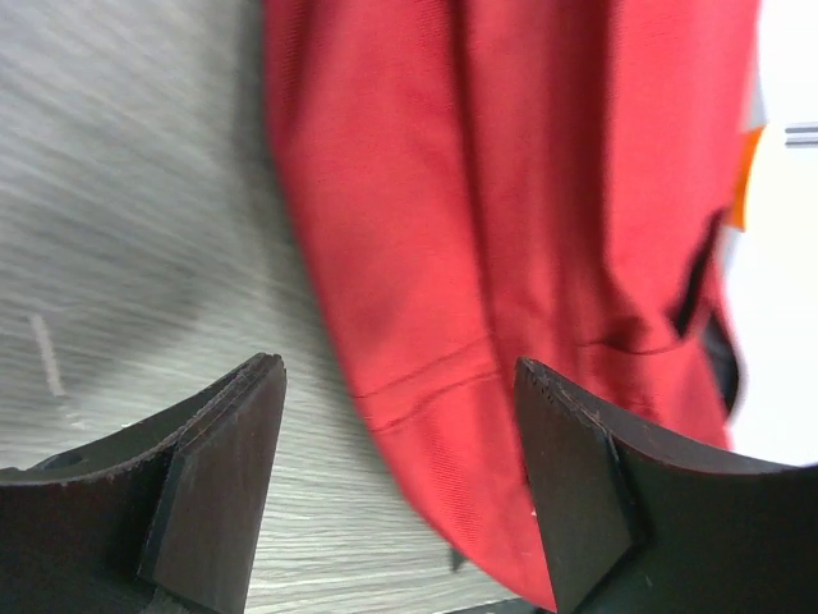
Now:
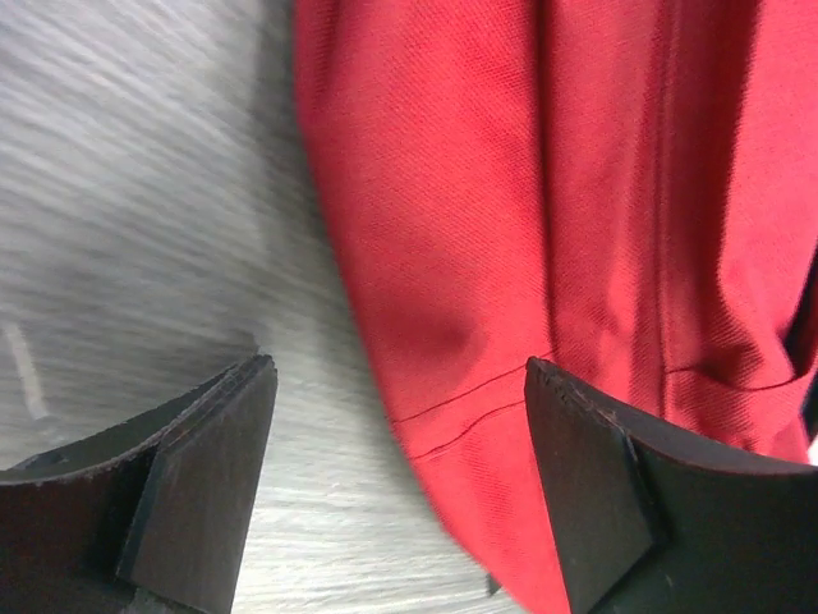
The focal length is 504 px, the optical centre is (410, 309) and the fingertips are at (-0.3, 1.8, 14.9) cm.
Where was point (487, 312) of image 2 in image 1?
[435, 302]
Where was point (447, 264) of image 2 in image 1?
[399, 262]
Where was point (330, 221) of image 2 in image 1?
[299, 229]
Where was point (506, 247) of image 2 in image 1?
[446, 249]
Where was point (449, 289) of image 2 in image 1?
[401, 283]
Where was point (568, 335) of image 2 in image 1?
[502, 320]
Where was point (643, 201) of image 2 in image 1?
[549, 207]
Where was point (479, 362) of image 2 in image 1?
[431, 343]
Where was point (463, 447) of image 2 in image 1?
[420, 421]
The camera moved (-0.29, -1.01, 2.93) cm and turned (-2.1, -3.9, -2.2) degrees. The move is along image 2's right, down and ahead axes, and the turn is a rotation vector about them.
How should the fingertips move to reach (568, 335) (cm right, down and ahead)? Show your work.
Match in image 1: (502, 320)
Lens distortion: small
With the camera's turn undone = (502, 320) rotated by (2.1, 3.9, 2.2) degrees = (538, 306)
Parallax in x = 538 - 568 = -30 px
Pixels from centre = 538 - 410 = 128 px
Depth = (focal length × move right - pixels from centre × move ahead) / parallax = (504 × (-0.29) - 128 × 2.93) / (-30) = (-146.16 - 375.04) / (-30) = -521.2 / (-30) = 17.4 cm
Right of the camera = (x - centre x) × depth / focal length = (568 - 410) × 17.4 / 504 = 5.5 cm
Down from the camera = (y - centre y) × depth / focal length = (335 - 309) × 17.4 / 504 = 0.9 cm
Offset = (right, down, depth) - fingertips = (5.5, 0.9, 17.4) - (-0.3, 1.8, 14.9) = (5.8, -0.9, 2.5) cm
If I closed now, would that point be between the fingertips? no
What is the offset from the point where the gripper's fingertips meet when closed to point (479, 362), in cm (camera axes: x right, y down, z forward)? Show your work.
Match in image 1: (431, 343)
Lens distortion: small
With the camera's turn undone = (431, 343) rotated by (2.1, 3.9, 2.2) degrees = (464, 326)
Parallax in y = 326 - 362 = -36 px
Pixels from centre = 326 - 309 = 17 px
Depth = (focal length × move down - pixels from centre × move ahead) / parallax = (504 × (-1.01) - 17 × 2.93) / (-36) = (-509.04 - 49.81) / (-36) = -558.85 / (-36) = 15.5 cm
Right of the camera = (x - centre x) × depth / focal length = (479 - 410) × 15.5 / 504 = 2.1 cm
Down from the camera = (y - centre y) × depth / focal length = (362 - 309) × 15.5 / 504 = 1.6 cm
Offset = (right, down, depth) - fingertips = (2.1, 1.6, 15.5) - (-0.3, 1.8, 14.9) = (2.4, -0.2, 0.6) cm
If I closed now, would that point be between the fingertips? maybe
